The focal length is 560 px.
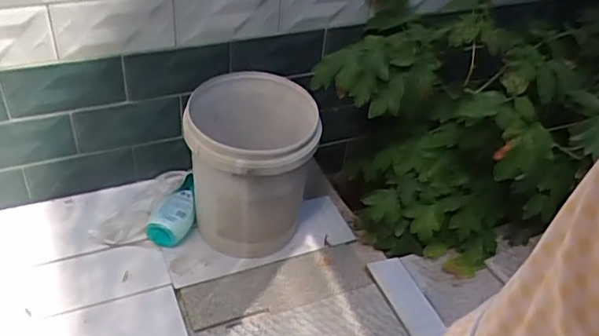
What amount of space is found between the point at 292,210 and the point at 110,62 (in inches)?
22.93

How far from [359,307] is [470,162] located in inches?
18.66

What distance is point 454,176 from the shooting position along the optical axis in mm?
1542

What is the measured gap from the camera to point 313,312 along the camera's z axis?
1.40 metres

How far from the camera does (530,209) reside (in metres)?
1.53

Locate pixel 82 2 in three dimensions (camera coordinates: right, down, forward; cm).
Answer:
(-47.1, -36.0, 122.8)

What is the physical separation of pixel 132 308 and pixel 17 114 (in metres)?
0.54

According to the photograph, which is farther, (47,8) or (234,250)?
(234,250)

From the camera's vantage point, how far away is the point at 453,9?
175.0cm

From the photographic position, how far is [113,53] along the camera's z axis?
1.38 meters

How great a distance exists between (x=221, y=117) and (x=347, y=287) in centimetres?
56.1

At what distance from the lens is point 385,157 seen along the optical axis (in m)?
1.65

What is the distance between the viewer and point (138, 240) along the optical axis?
148.8 cm

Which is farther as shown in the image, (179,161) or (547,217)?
(179,161)

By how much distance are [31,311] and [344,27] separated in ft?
4.11

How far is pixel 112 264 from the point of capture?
1.44m

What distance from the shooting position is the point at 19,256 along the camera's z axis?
1.41 m

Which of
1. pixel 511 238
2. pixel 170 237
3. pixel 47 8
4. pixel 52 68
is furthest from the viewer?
pixel 511 238

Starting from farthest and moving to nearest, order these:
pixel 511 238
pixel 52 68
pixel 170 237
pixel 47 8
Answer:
pixel 511 238
pixel 170 237
pixel 52 68
pixel 47 8

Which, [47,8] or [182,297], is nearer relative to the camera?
[47,8]

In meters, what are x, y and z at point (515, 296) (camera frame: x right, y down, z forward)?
(0.104, 0.062, 0.273)

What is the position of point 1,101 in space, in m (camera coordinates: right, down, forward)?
(-0.695, -0.155, 1.316)

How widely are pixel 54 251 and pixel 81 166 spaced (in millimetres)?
259
